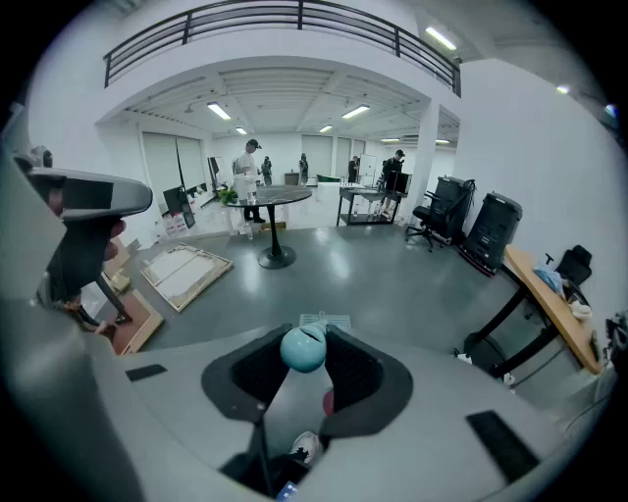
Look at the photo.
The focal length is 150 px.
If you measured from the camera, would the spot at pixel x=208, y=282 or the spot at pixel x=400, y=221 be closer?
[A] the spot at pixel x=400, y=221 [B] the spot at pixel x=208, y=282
B
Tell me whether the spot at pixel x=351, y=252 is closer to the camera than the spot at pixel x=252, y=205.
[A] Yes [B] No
B
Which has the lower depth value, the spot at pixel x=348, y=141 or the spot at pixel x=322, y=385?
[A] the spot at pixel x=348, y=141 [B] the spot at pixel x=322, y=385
B
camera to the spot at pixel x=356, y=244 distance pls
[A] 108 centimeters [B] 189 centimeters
B
